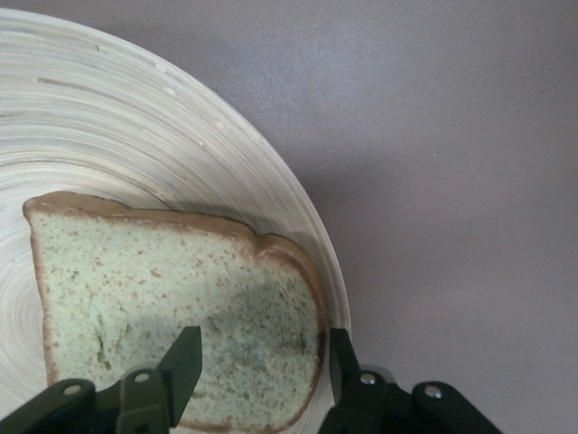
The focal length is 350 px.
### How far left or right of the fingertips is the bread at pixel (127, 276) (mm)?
Left by 64 mm

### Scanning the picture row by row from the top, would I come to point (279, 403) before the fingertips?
No

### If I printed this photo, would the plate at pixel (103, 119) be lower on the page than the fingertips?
No

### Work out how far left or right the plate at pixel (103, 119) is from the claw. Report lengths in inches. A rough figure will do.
Left by 3 in

